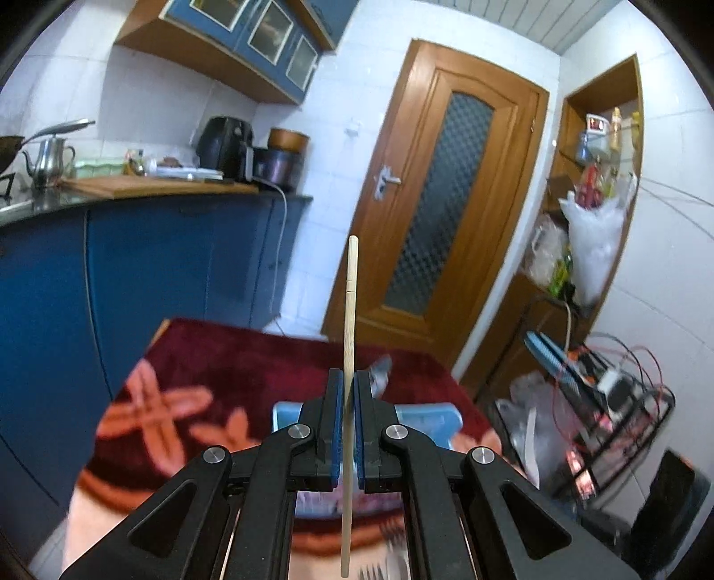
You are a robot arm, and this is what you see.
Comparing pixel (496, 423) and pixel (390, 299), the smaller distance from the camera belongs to pixel (496, 423).
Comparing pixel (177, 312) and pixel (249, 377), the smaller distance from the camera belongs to pixel (249, 377).
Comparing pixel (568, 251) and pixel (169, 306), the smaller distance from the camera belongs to pixel (169, 306).
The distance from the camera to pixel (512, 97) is 100 centimetres.
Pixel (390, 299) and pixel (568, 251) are 97 centimetres apart.
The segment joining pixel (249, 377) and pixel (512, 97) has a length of 176 centimetres.
